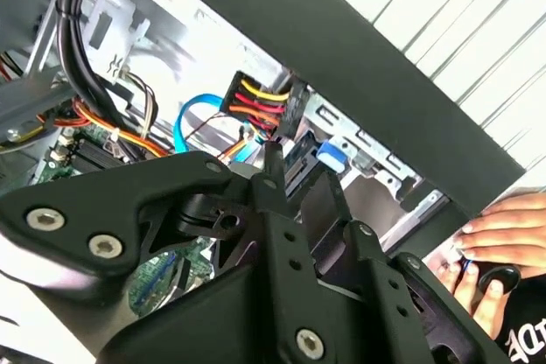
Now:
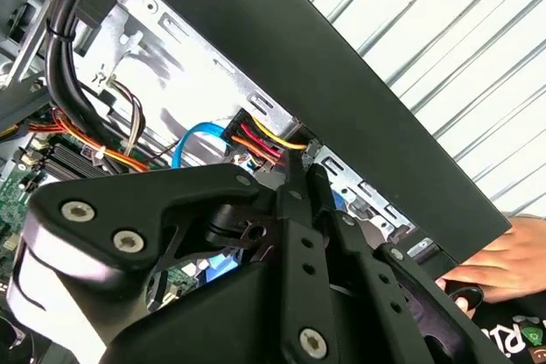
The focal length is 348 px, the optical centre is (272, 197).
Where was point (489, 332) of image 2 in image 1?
[534, 326]
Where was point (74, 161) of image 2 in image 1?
[97, 155]
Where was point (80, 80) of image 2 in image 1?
[95, 71]
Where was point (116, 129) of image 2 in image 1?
[135, 123]
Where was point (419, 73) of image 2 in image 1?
[428, 44]
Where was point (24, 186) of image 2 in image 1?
hidden
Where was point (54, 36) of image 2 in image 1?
[63, 15]
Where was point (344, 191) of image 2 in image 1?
[344, 145]
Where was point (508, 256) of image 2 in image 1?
[545, 233]
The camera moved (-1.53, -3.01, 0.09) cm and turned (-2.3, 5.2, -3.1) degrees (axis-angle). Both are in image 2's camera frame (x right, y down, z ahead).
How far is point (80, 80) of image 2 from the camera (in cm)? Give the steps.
In image 1: (95, 71)
Lens distortion: small
With the camera's turn undone = (95, 71) rotated by (2.3, -5.2, 3.1) degrees = (58, 37)
Parallax in y = 37 − 80 = -43 px
Pixels from centre = 37 − 197 = -160 px
Depth = (focal length × move down − pixels from centre × move ahead) ÷ parallax = (348 × (-3.01) − (-160) × 0.09) ÷ (-43) = (-1047.48 − (-14.4)) ÷ (-43) = -1033.08 ÷ (-43) = 24.0 cm
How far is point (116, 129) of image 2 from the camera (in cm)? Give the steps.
In image 1: (135, 123)
Lens distortion: small
With the camera's turn undone = (135, 123) rotated by (2.3, -5.2, 3.1) degrees = (100, 96)
Parallax in y = 96 − 129 = -33 px
Pixels from centre = 96 − 197 = -101 px
Depth = (focal length × move down − pixels from centre × move ahead) ÷ parallax = (348 × (-3.01) − (-101) × 0.09) ÷ (-33) = (-1047.48 − (-9.09)) ÷ (-33) = -1038.39 ÷ (-33) = 31.5 cm
